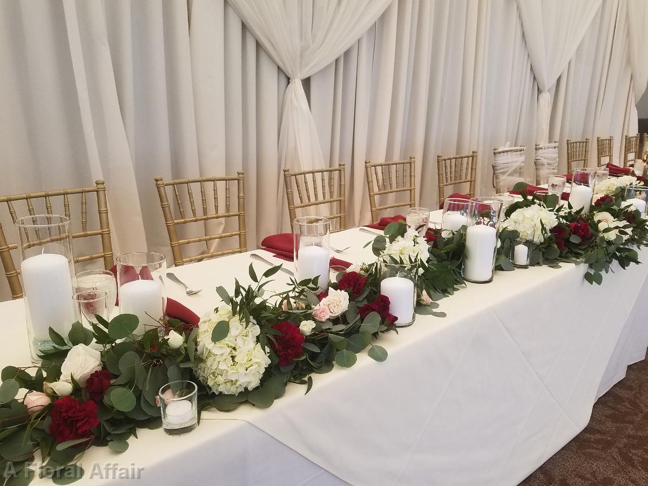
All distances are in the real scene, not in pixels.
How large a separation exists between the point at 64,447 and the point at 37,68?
6.15 ft

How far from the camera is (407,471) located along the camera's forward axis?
0.96m

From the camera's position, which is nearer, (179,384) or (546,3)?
(179,384)

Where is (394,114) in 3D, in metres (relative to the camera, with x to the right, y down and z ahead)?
(0.48, -0.88, 3.27)

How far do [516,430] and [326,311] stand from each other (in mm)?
735

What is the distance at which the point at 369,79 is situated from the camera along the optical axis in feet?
9.98

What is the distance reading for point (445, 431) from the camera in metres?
1.04

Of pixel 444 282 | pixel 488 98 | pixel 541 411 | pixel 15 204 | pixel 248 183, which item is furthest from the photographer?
pixel 488 98

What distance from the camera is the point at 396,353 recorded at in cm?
90

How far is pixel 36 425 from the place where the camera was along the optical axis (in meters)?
0.62

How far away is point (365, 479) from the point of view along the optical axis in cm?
87

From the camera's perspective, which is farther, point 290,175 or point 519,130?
point 519,130

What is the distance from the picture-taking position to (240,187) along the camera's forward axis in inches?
77.7

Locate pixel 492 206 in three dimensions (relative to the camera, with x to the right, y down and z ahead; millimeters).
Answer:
(417, -91, 1188)

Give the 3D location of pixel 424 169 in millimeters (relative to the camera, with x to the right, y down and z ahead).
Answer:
(761, -553, 3631)

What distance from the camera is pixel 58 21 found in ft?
6.50

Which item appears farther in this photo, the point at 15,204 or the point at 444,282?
the point at 15,204

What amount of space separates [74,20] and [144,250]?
3.39ft

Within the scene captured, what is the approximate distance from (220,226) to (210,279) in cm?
135

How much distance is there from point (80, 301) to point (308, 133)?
2080 millimetres

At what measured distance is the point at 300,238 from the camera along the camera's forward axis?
103cm

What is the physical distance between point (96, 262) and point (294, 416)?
6.11 feet

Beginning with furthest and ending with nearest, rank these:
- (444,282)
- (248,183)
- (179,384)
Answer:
(248,183)
(444,282)
(179,384)
